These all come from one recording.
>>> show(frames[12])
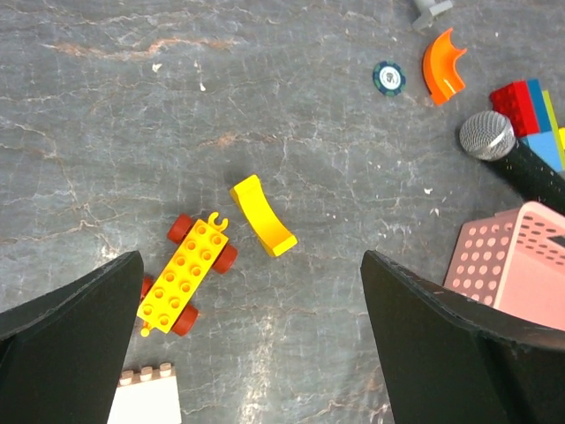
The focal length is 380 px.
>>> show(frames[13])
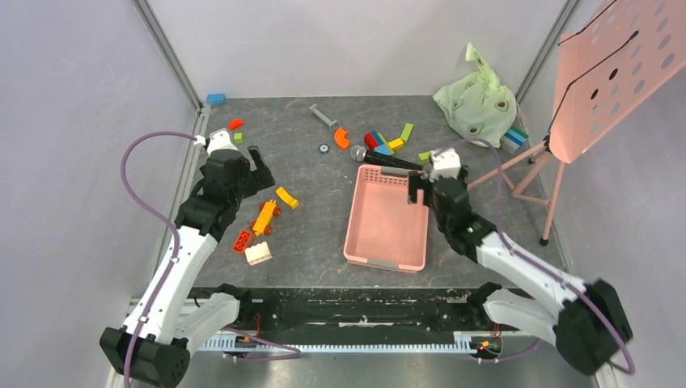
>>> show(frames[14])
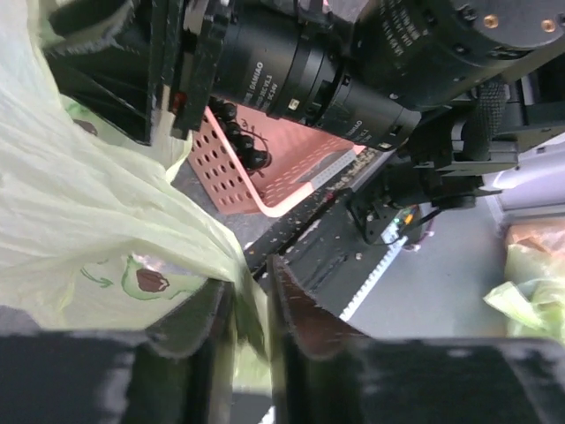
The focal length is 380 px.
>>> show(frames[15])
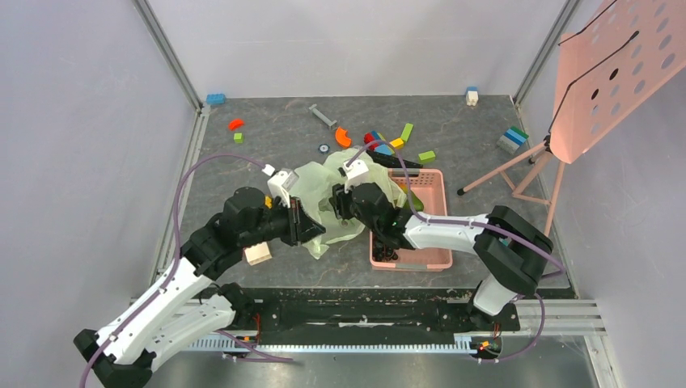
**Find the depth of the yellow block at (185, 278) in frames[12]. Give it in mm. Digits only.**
320

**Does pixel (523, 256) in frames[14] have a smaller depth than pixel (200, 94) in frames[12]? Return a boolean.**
False

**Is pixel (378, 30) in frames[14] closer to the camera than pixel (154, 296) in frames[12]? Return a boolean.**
True

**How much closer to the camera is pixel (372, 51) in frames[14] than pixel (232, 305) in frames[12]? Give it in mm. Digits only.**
196

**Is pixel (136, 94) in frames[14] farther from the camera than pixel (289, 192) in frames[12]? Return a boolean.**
False

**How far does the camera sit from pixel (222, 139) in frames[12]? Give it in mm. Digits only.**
373

